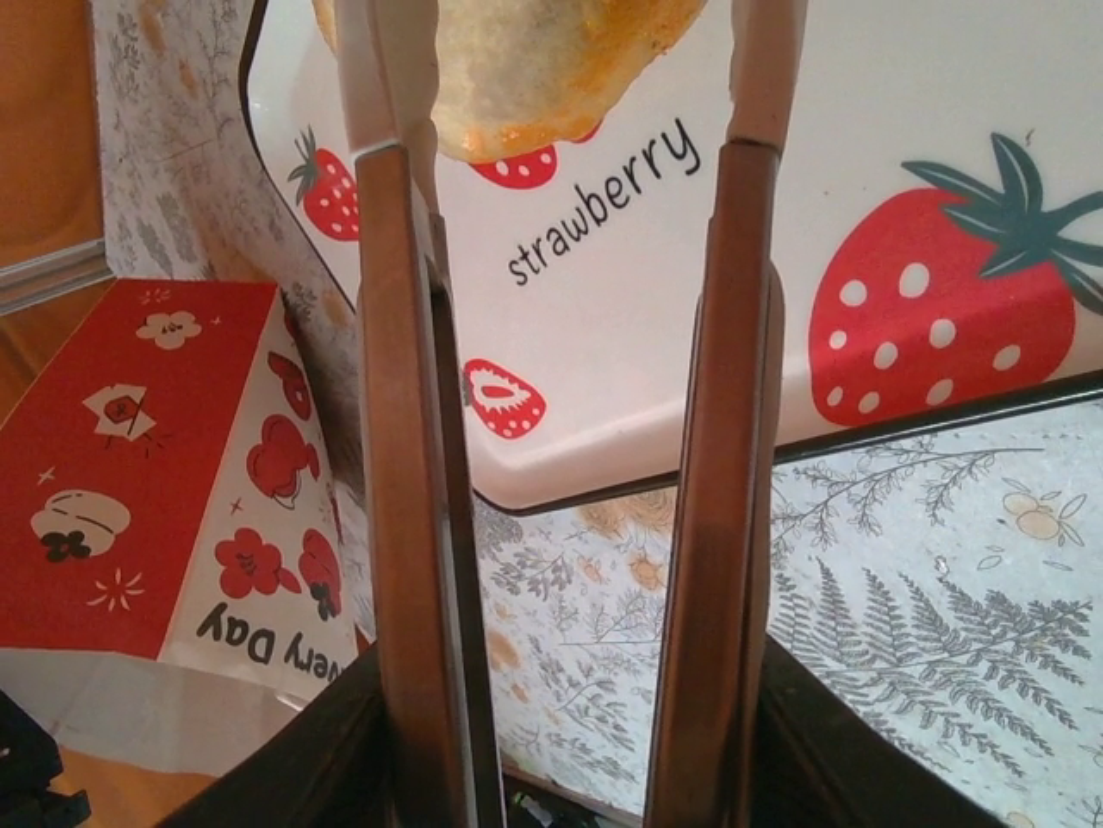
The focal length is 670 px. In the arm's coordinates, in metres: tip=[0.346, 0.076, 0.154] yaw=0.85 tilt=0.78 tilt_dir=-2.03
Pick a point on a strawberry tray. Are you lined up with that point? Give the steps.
Strawberry tray: pixel (940, 223)
Going straight down, the gripper lands at: (926, 303)
Error right in the image ~ -0.003 m
Error up in the image ~ 0.021 m
Image right, in the arm's axes = (cos(yaw), sin(yaw)) = (cos(0.85), sin(0.85)) = (0.660, 0.751)
Image up, in the arm's axes = (-sin(yaw), cos(yaw)) = (-0.751, 0.660)
Move = error right * image right + error up * image up = -0.003 * (0.660, 0.751) + 0.021 * (-0.751, 0.660) = (-0.018, 0.012) m
Target = tip + move = (0.346, 0.076) + (-0.018, 0.012) = (0.328, 0.088) m
Length of the move = sqrt((-0.018)**2 + 0.012**2) = 0.022 m
Lined up (within 0.02 m)? 0.022 >= 0.02, so no
